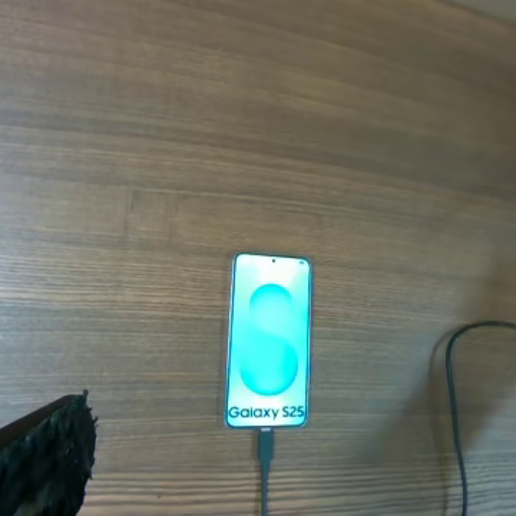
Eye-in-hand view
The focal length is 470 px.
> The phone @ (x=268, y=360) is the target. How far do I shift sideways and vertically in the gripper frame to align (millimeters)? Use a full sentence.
The alignment correction needed for the phone @ (x=268, y=360) in the gripper frame is 43 mm left and 179 mm down.
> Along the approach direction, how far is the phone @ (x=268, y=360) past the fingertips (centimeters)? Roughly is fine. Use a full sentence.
Counting only the direction the gripper points, the phone @ (x=268, y=360) is ahead of the jaw tips by 25 cm.
